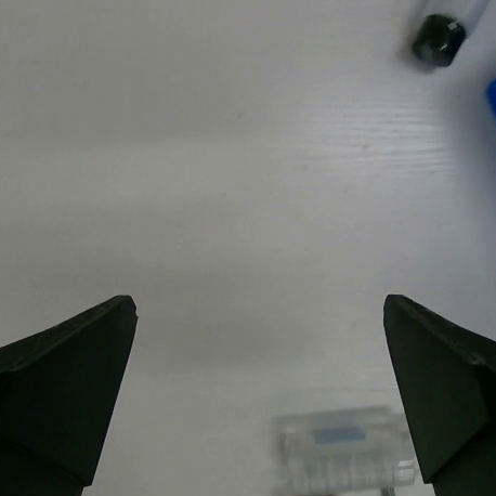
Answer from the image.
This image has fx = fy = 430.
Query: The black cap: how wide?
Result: 2.8 cm
